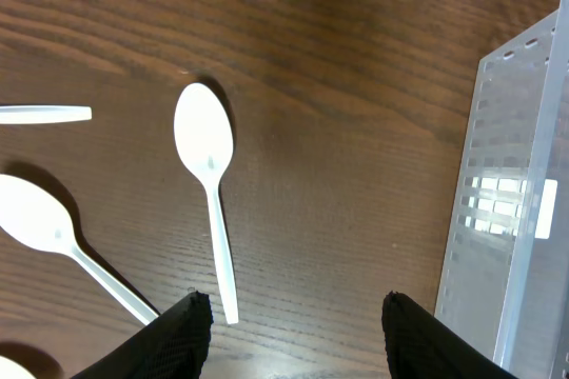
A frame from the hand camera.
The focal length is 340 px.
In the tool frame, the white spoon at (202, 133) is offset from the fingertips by 6.1 cm to the left, 0.5 cm up and 15.2 cm forward.
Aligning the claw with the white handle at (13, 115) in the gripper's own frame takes 18.6 cm to the left and 1.8 cm up.
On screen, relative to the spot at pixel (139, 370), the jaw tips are higher.
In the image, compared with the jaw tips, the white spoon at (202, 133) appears higher.
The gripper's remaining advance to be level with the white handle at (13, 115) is 15.3 cm.
